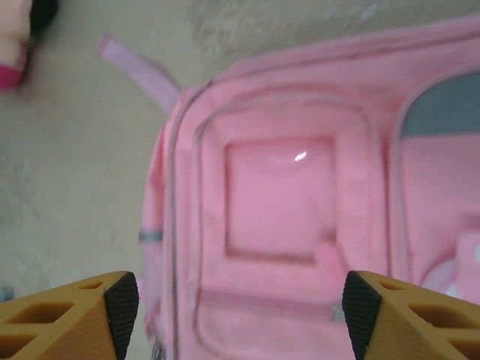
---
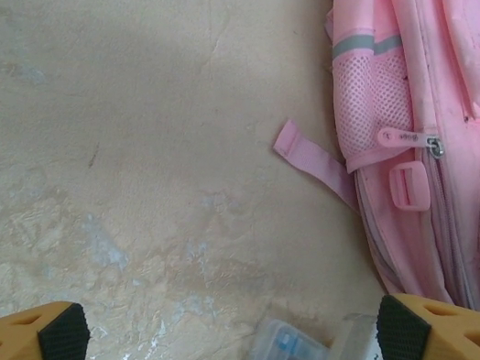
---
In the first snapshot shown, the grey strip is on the left.
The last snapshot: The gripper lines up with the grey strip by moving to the right.
